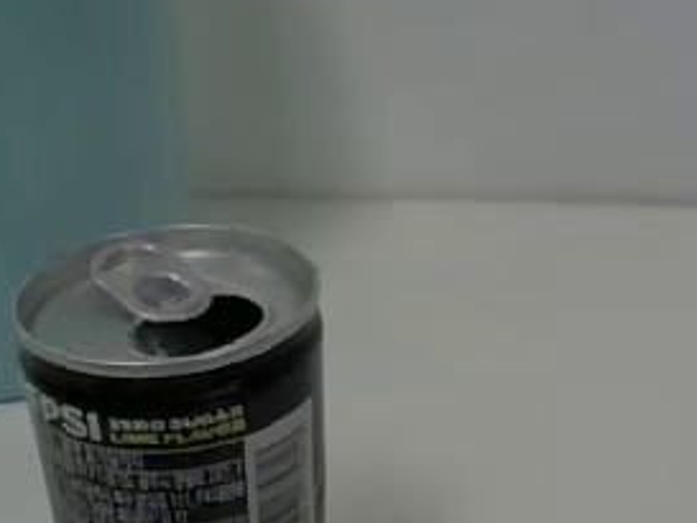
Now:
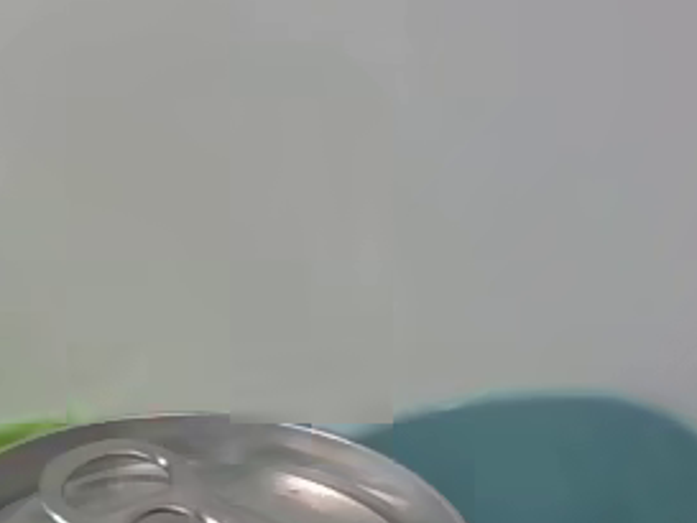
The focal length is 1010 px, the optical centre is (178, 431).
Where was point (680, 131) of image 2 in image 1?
out of view
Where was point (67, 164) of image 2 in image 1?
out of view
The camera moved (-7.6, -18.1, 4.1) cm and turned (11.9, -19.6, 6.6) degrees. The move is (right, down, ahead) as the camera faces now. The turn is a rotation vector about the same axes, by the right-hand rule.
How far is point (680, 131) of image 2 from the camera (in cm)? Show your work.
Match in image 1: out of view, so can't triangulate
Depth by eye ≈ 33.6 cm
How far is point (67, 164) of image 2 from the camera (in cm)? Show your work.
Match in image 1: out of view, so can't triangulate
Depth by eye ≈ 46.7 cm
